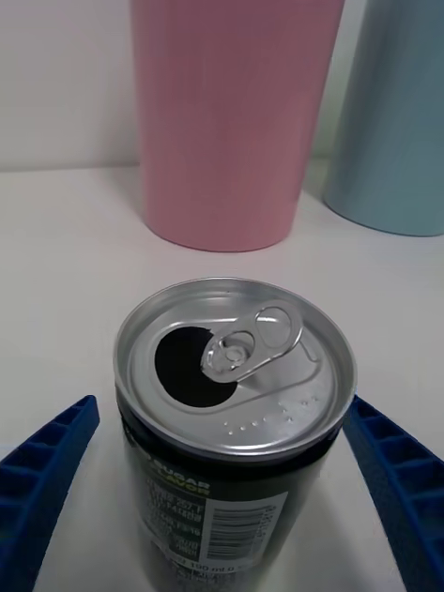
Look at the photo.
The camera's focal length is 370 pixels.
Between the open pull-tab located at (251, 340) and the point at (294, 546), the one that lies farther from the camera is the point at (294, 546).
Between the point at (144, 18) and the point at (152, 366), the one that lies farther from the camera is the point at (144, 18).
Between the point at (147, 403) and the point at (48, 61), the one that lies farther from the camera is the point at (48, 61).
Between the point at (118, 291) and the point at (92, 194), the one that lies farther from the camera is the point at (92, 194).
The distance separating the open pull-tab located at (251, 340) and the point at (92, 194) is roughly 14.6 inches.
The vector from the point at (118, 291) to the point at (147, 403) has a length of 8.2 inches.
